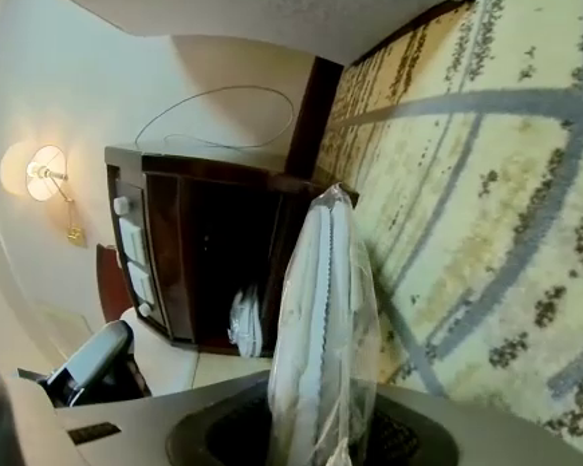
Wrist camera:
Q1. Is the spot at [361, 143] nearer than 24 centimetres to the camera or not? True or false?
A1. false

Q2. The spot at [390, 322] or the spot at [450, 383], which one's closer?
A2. the spot at [450, 383]

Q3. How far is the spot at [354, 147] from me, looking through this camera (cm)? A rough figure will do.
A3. 42 centimetres

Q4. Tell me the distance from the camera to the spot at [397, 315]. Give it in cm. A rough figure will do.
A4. 18 centimetres

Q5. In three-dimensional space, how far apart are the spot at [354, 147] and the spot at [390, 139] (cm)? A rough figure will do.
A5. 14 centimetres

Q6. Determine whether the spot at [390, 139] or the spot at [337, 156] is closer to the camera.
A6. the spot at [390, 139]

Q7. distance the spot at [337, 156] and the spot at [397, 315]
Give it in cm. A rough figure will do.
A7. 45 centimetres

